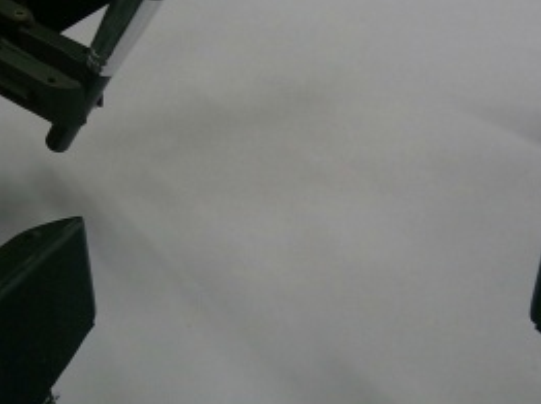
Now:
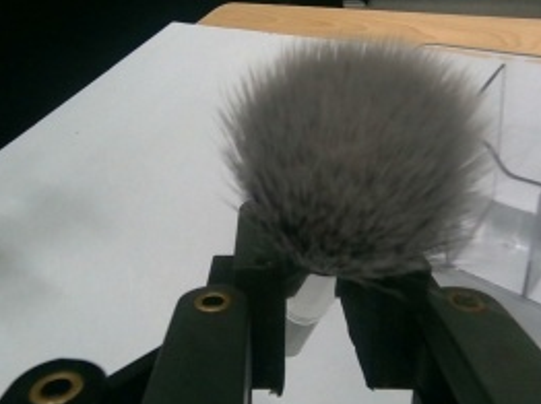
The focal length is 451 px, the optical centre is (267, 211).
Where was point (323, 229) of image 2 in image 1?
moved
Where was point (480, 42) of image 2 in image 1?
out of view
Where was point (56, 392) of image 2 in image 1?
on the gripper
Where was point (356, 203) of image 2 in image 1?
out of view
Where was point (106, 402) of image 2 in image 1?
on the gripper
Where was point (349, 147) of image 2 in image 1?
out of view
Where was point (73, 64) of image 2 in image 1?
out of view
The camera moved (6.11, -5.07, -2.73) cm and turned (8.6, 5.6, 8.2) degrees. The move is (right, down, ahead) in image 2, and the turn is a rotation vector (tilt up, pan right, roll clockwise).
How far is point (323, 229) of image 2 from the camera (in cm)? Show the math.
Match in image 1: it moved, so can't triangulate
Estimated depth ≈ 7.3 cm
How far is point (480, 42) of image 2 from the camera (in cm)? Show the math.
Match in image 1: out of view, so can't triangulate
Estimated depth ≈ 42.8 cm
